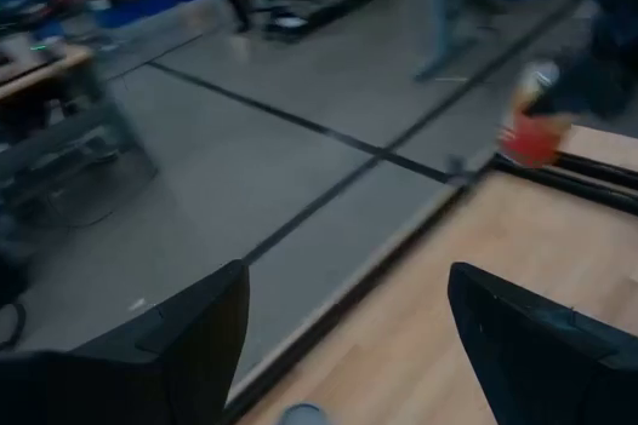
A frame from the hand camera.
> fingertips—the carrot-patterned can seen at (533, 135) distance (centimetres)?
39.5 centimetres, roughly.
